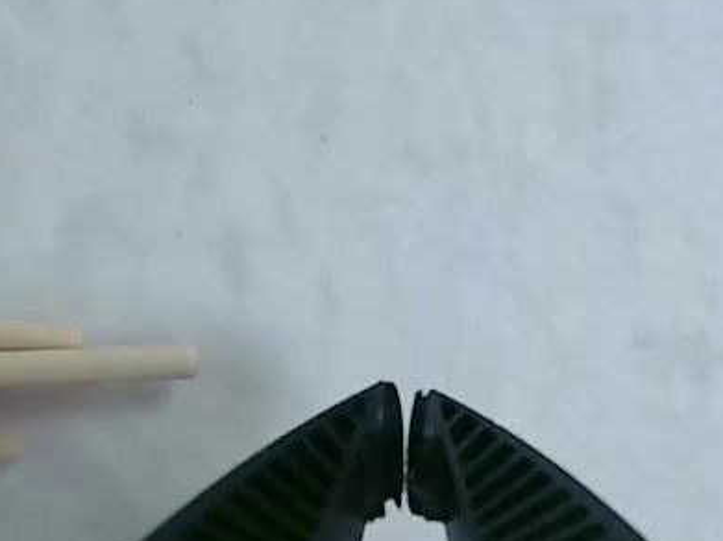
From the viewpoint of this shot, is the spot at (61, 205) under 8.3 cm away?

No.

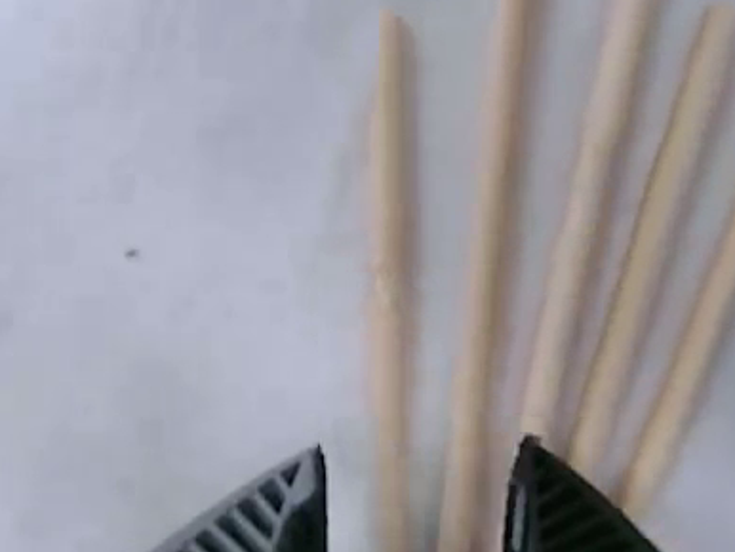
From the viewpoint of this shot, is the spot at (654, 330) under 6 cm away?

No.

